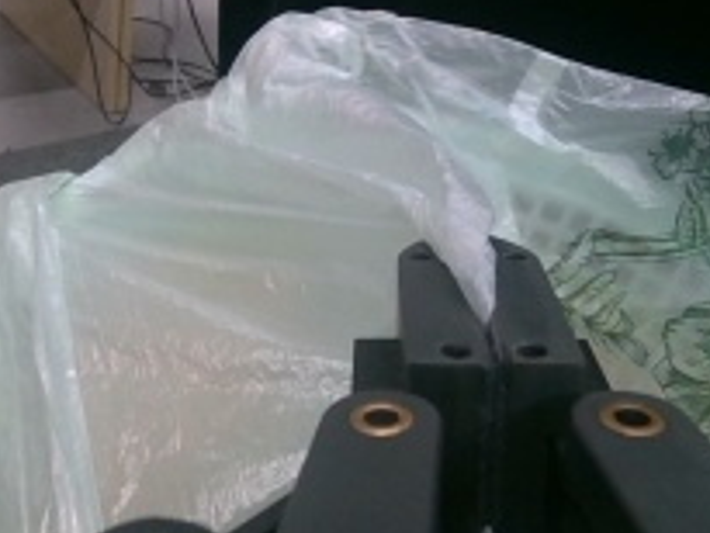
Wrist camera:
Of point (587,475) and point (510,278), which is a longer way from the camera?
point (510,278)
how far apart point (154,531) and point (510,278)
Answer in centimetres.
6
Guess how far point (161,102) is from the lens. Answer in centimetres.
174
Determine whether point (154,531) is positioned farther from the camera than point (687,271).
no
Depth reading at point (476,288), in centimetres?
10
